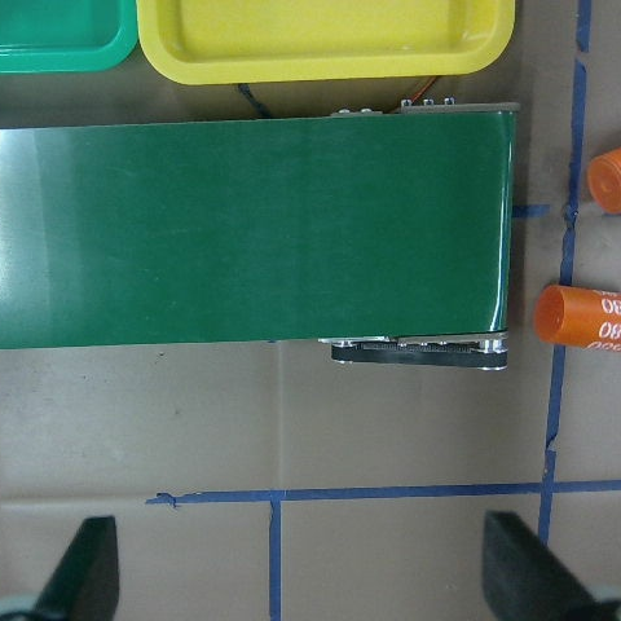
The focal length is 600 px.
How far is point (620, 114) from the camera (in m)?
0.463
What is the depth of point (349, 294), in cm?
41.4
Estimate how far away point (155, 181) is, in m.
0.397
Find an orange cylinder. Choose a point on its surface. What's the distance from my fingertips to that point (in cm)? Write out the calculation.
Where the fingertips would meet: at (297, 531), depth ≈ 16.0 cm
Orange cylinder: at (573, 316), depth ≈ 45.3 cm
Ahead = object depth - fingertip depth = 45.3 - 16.0 = 29.3 cm
Right of the fingertips ≈ 22.9 cm
Down from the fingertips ≈ -5.3 cm
Total distance = √(ahead² + right² + down²) = √(29.3² + 22.9² + (-5.3)²) = 37.6 cm
